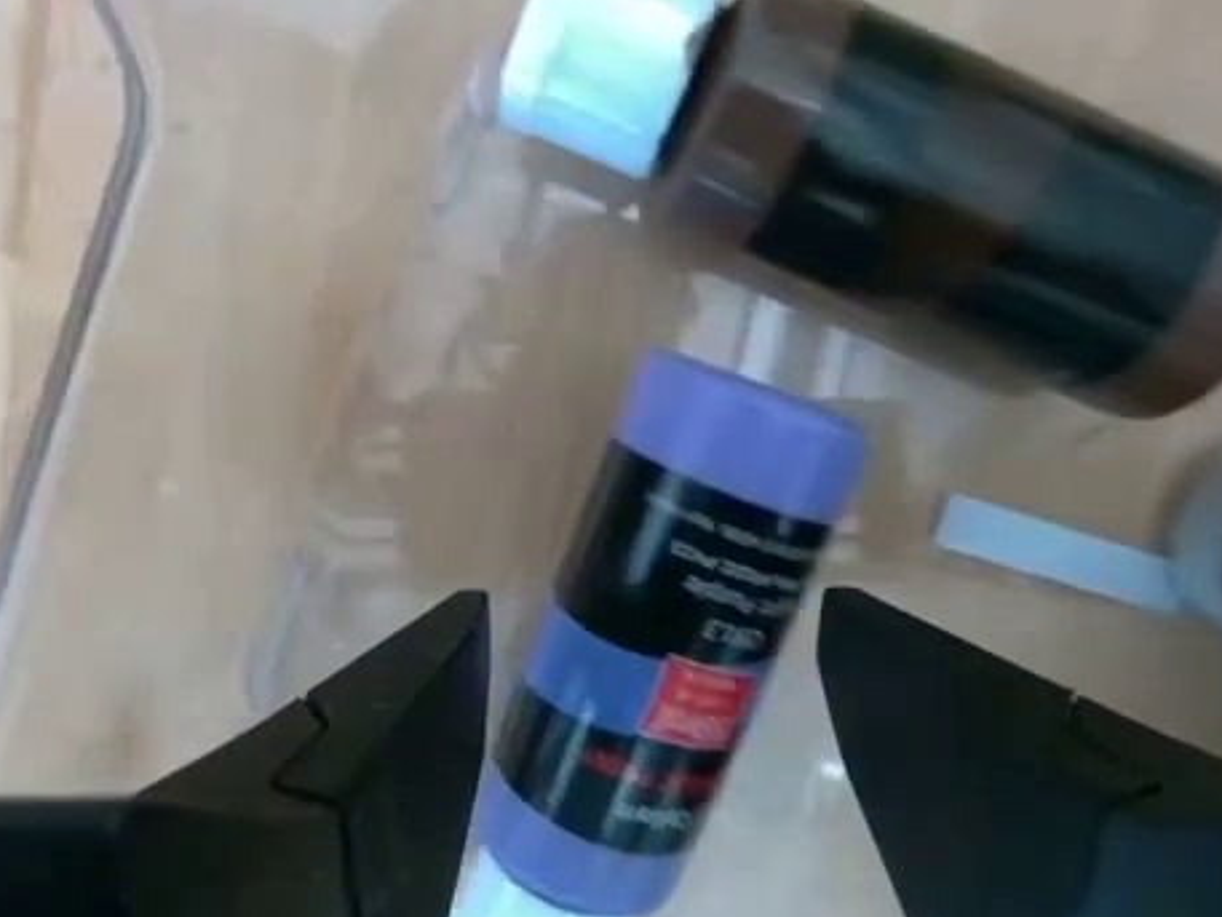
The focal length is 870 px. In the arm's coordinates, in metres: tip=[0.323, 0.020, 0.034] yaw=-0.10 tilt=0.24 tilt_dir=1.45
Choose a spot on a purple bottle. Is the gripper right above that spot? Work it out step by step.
Purple bottle: pixel (685, 656)
Where the gripper would land: (652, 623)
Error right in the image ~ 0.003 m
Error up in the image ~ -0.003 m
Image right, in the arm's axes = (cos(yaw), sin(yaw)) = (cos(-0.10), sin(-0.10)) = (0.995, -0.100)
Image up, in the arm's axes = (-sin(yaw), cos(yaw)) = (0.100, 0.995)
Move = error right * image right + error up * image up = 0.003 * (0.995, -0.100) + (-0.003) * (0.100, 0.995) = (0.003, -0.003) m
Goal = tip + move = (0.323, 0.020) + (0.003, -0.003) = (0.326, 0.017) m
Distance to move = sqrt(0.003**2 + (-0.003)**2) = 0.004 m
Lined up (within 0.02 m)? 0.004 < 0.02, so yes
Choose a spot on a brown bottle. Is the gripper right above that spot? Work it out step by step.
Brown bottle: pixel (993, 207)
Where the gripper would land: (652, 623)
Error right in the image ~ 0.037 m
Error up in the image ~ 0.050 m
Image right, in the arm's axes = (cos(yaw), sin(yaw)) = (cos(-0.10), sin(-0.10)) = (0.995, -0.100)
Image up, in the arm's axes = (-sin(yaw), cos(yaw)) = (0.100, 0.995)
Move = error right * image right + error up * image up = 0.037 * (0.995, -0.100) + 0.050 * (0.100, 0.995) = (0.042, 0.046) m
Goal = tip + move = (0.323, 0.020) + (0.042, 0.046) = (0.365, 0.066) m
Distance to move = sqrt(0.042**2 + 0.046**2) = 0.062 m
Lined up (within 0.02 m)? 0.062 >= 0.02, so no
